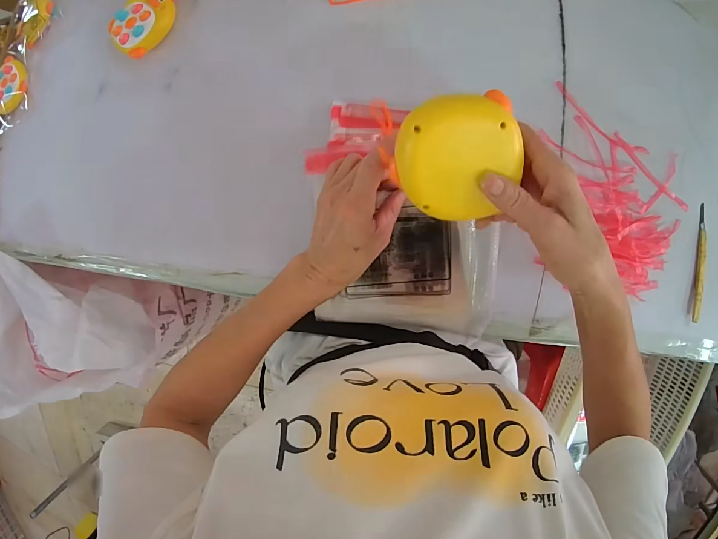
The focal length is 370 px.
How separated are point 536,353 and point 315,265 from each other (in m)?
0.57

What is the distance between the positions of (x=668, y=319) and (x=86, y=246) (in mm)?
746

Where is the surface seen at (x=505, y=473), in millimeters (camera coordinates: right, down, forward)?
(84, 110, 173)

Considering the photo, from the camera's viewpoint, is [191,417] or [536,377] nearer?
[191,417]

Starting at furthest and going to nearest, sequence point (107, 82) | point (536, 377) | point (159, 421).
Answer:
point (536, 377) → point (107, 82) → point (159, 421)

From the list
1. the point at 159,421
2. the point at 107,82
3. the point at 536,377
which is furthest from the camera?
the point at 536,377

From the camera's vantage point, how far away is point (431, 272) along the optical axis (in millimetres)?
349

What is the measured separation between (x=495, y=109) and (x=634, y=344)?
0.668ft

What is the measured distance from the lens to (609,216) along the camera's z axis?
32.9cm

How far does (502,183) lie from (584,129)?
20.3 cm

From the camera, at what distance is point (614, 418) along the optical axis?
251mm

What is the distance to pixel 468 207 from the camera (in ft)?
0.78

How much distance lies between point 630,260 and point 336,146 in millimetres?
333

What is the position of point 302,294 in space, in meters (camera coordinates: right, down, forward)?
(-0.048, 0.021, 0.312)

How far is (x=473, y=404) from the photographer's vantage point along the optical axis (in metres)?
0.21

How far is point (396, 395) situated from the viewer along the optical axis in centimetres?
21.5

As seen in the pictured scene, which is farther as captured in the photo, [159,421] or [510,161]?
[159,421]

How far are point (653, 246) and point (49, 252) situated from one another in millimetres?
783

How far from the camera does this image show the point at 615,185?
326mm

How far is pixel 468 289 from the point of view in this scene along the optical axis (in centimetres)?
33.5

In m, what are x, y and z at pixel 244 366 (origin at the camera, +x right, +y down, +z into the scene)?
(-0.100, 0.084, 0.310)

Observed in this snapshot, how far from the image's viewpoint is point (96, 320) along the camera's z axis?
39.6 cm

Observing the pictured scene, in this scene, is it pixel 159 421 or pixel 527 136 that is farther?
pixel 159 421
